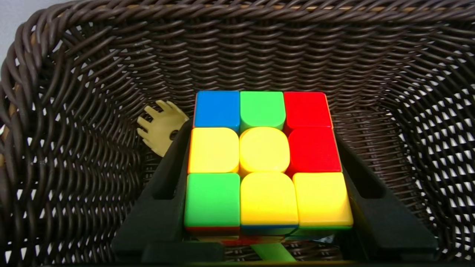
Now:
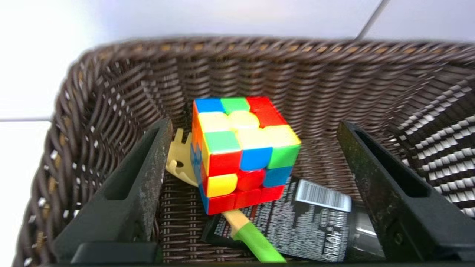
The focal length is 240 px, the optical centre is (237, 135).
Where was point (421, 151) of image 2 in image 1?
[420, 125]
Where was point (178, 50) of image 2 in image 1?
[147, 8]
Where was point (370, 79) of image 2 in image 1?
[365, 43]
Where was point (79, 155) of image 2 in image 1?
[33, 128]
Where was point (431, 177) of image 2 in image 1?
[429, 151]
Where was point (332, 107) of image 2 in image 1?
[324, 77]
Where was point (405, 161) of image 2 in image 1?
[400, 136]
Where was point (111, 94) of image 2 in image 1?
[74, 61]
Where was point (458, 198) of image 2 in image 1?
[456, 172]
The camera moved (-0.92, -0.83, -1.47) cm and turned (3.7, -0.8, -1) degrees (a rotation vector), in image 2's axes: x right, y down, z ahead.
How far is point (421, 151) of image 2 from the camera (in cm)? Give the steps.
Match in image 1: (420, 125)
Lens distortion: small
Without the rotation = (420, 125) rotated by (-3.7, 0.8, 1) degrees = (425, 144)
Parallax in y = 144 - 151 = -7 px, too small to triangulate
Depth by eye ≈ 21.7 cm
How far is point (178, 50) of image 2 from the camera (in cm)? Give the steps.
Match in image 1: (147, 8)
Lens distortion: small
Without the rotation = (147, 8) rotated by (-3.7, 0.8, 1) degrees = (156, 26)
Parallax in y = 26 - 50 = -24 px
Pixels from centre = 26 - 135 = -109 px
Depth = (focal length * move down - pixels from centre * move ahead) / parallax = (240 * (-0.83) - (-109) * (-1.47)) / (-24) = (-199.2 - 160.23) / (-24) = -359.43 / (-24) = 15.0 cm
